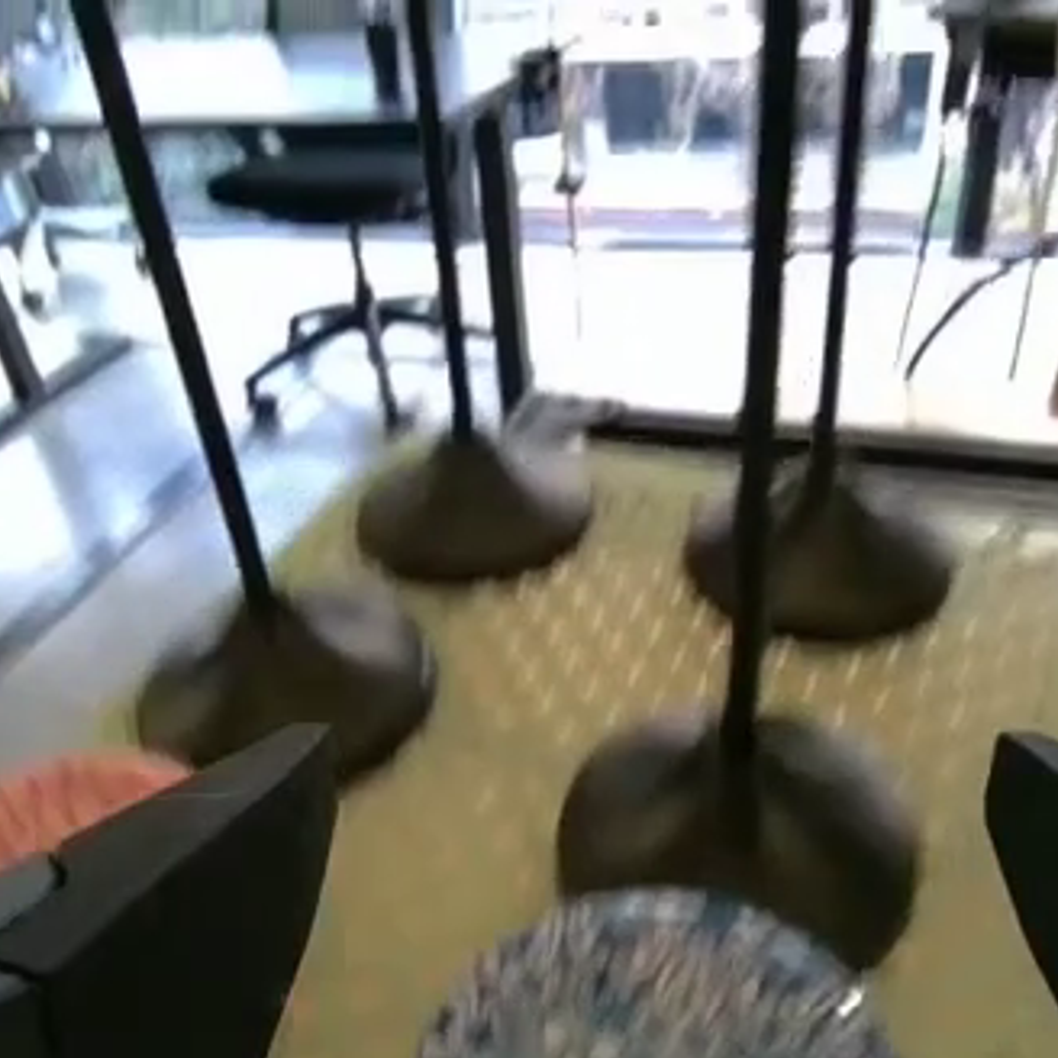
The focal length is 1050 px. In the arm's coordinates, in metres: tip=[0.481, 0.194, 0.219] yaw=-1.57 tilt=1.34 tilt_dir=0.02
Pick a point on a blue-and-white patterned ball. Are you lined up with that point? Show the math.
Blue-and-white patterned ball: pixel (656, 1033)
Spot straight below the gripper: (663, 1017)
Error right in the image ≈ -0.001 m
Error up in the image ≈ -0.002 m
Image right, in the arm's axes = (cos(yaw), sin(yaw)) = (cos(-1.57), sin(-1.57)) = (0.001, -1.000)
Image up, in the arm's axes = (-sin(yaw), cos(yaw)) = (1.000, 0.001)
Move = error right * image right + error up * image up = -0.001 * (0.001, -1.000) + (-0.002) * (1.000, 0.001) = (-0.002, 0.001) m
New position = tip + move = (0.481, 0.194) + (-0.002, 0.001) = (0.479, 0.195) m
Distance to move = sqrt((-0.002)^2 + 0.001^2) = 0.002 m
Lined up (within 0.02 m)? 0.002 < 0.02, so yes
